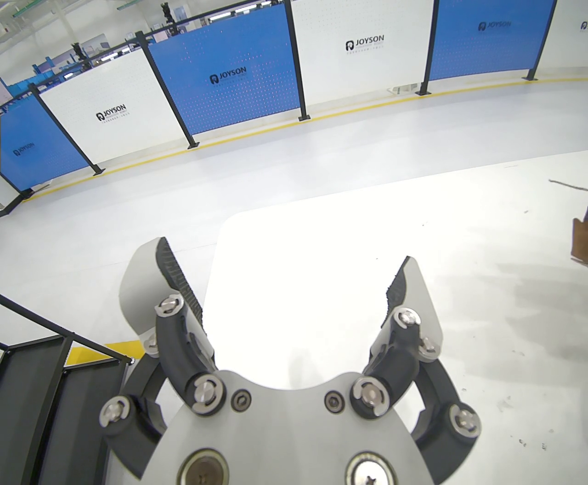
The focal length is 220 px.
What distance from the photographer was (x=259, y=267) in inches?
14.93

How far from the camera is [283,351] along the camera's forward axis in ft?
0.92

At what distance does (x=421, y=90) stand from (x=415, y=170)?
1.67 metres

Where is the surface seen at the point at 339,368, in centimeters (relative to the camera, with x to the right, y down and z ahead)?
(6.3, 14.2, 25.7)

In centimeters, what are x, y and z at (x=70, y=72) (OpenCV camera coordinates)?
(-216.0, -175.5, 194.3)

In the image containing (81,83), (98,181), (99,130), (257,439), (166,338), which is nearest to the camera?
(257,439)

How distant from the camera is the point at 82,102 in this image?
2.10 m

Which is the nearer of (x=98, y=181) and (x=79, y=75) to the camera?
(x=79, y=75)

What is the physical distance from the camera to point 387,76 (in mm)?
2398

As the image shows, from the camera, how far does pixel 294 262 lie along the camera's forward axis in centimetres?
37.4

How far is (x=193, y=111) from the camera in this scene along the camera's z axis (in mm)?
2390

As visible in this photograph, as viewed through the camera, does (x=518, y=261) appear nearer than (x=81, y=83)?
Yes

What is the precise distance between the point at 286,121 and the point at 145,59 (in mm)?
1554

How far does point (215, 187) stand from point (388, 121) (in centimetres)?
187.3

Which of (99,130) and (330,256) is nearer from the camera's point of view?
(330,256)

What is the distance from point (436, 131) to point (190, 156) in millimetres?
2558

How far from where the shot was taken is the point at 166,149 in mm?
2676

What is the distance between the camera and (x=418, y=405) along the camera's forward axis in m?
0.22

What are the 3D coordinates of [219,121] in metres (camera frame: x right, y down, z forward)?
(-0.780, -1.484, 2.527)

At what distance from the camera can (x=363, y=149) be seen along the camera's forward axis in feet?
6.36

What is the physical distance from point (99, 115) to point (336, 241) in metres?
3.13

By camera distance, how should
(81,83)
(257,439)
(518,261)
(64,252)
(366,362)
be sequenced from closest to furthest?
(257,439)
(366,362)
(518,261)
(64,252)
(81,83)

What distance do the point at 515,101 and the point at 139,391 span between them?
3.58m
